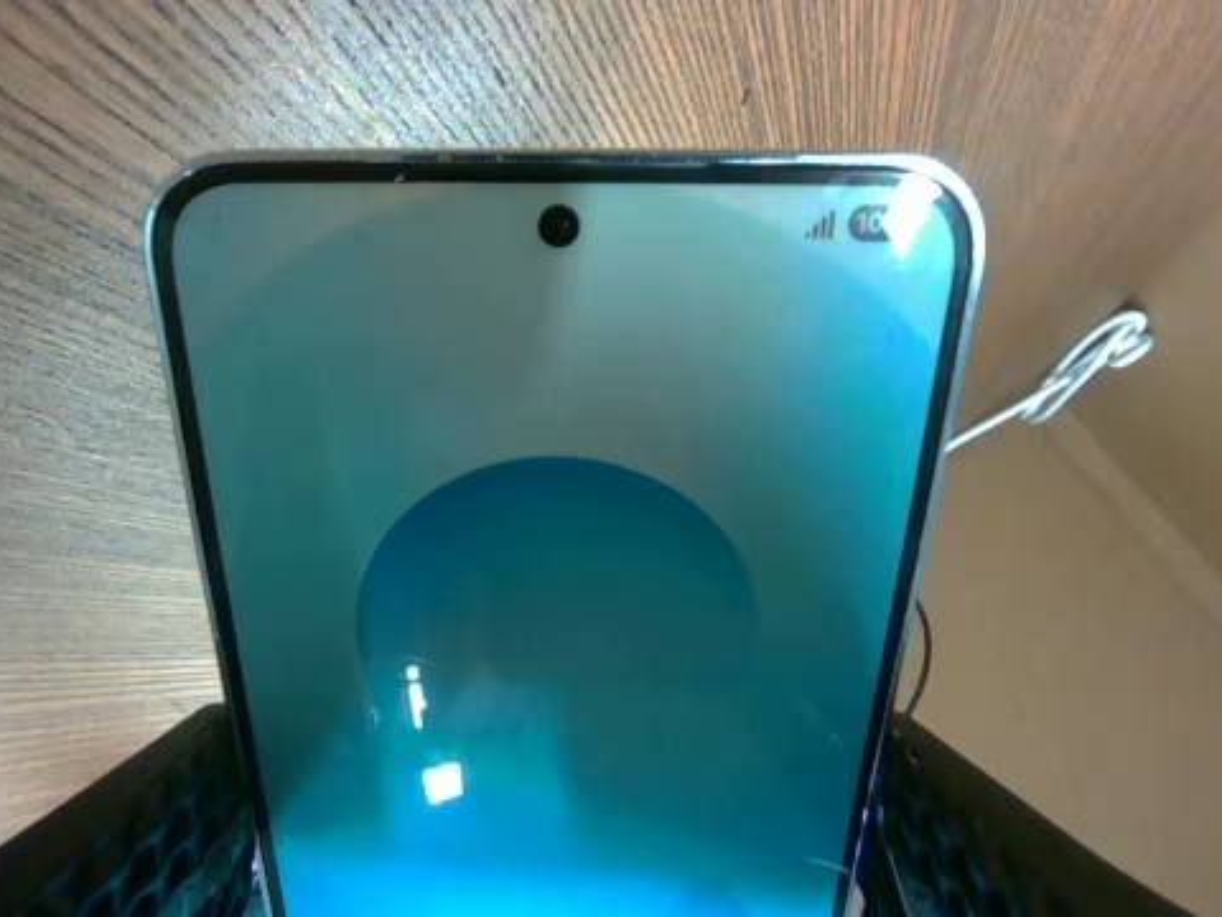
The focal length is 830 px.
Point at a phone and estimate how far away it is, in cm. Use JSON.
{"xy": [561, 378], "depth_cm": 7.4}
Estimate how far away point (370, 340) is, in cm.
7.3
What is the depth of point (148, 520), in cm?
18.9
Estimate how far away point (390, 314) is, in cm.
7.2
